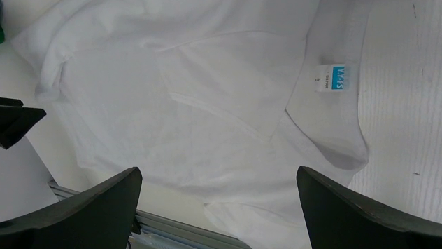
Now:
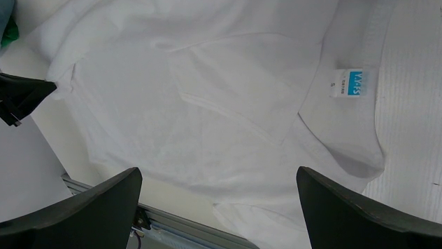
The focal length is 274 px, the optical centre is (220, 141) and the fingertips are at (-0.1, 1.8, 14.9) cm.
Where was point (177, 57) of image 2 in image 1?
[166, 57]
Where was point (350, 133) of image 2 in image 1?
[335, 127]
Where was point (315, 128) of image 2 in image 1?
[301, 123]
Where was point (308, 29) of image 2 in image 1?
[293, 27]
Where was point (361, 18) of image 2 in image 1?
[342, 15]
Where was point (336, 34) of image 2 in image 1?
[319, 31]
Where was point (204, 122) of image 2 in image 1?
[194, 121]
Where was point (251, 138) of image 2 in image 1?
[240, 136]
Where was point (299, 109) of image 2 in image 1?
[286, 105]
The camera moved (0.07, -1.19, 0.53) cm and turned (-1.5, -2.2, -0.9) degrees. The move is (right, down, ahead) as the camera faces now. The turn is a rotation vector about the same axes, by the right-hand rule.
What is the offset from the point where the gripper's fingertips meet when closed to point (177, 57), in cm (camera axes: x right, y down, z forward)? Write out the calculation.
In image 1: (166, 57)
Lens distortion: small
Corrected for the turn = (166, 57) rotated by (1.5, 2.2, 0.9) degrees = (178, 49)
Shift in y = 49 − 57 = -8 px, too small to triangulate
Depth ≈ 33.9 cm
Right of the camera = (x − centre x) × depth ÷ focal length = (177 − 220) × 33.9 ÷ 274 = -5.3 cm
Down from the camera = (y − centre y) × depth ÷ focal length = (57 − 141) × 33.9 ÷ 274 = -10.4 cm
Offset = (right, down, depth) − fingertips = (-5.3, -10.4, 33.9) − (-0.1, 1.8, 14.9) = (-5.2, -12.2, 19.0) cm
Would closing now pinch that exact spot? no
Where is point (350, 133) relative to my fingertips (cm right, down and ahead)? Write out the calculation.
In image 1: (335, 127)
Lens distortion: small
Corrected for the turn = (335, 127) rotated by (1.5, 2.2, 0.9) degrees = (348, 121)
Shift in y = 121 − 133 = -12 px
Pixels from centre = 121 − 141 = -20 px
Depth = (focal length × move down − pixels from centre × move ahead) ÷ shift = (274 × (-1.19) − (-20) × 0.53) ÷ (-12) = (-326.06 − (-10.6)) ÷ (-12) = -315.46 ÷ (-12) = 26.3 cm
Right of the camera ≈ 12.6 cm
Down from the camera ≈ -0.7 cm
Offset = (right, down, depth) − fingertips = (12.6, -0.7, 26.3) − (-0.1, 1.8, 14.9) = (12.7, -2.5, 11.4) cm
Would closing now pinch that exact spot? no
